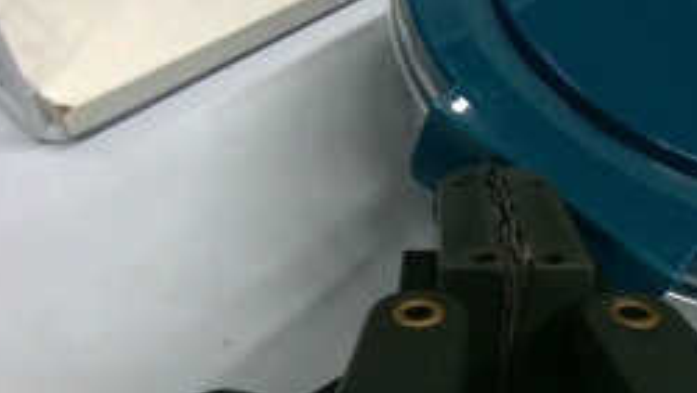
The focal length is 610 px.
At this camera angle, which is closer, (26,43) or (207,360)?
(207,360)

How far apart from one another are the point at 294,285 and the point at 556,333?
3.64 inches

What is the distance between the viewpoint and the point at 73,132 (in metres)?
0.177

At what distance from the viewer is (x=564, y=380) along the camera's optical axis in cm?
7.6

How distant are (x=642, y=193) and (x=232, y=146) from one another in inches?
4.85

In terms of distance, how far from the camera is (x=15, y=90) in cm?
16.4

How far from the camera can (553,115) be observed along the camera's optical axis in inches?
4.04

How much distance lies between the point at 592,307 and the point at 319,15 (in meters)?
0.172

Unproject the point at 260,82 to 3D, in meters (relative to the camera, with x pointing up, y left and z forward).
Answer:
(0.037, 0.027, 0.200)

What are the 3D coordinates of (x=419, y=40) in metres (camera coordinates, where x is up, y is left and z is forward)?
(0.030, -0.014, 0.115)

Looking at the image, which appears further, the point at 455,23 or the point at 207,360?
the point at 207,360

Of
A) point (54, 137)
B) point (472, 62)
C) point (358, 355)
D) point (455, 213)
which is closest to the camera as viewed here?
point (358, 355)

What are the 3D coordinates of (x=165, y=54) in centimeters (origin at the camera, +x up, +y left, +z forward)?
(4.2, 5.3, 18.7)

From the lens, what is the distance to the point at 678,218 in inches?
3.51

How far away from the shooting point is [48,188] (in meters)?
0.172

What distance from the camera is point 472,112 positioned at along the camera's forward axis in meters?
0.101

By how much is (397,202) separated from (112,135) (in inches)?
3.30

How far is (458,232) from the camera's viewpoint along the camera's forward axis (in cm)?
8.1

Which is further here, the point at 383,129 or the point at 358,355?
the point at 383,129

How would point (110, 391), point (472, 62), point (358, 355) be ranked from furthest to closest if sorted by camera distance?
point (110, 391) → point (472, 62) → point (358, 355)

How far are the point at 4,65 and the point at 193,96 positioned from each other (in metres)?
0.052

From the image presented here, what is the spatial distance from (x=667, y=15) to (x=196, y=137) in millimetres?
132

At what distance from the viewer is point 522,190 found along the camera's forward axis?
0.290ft
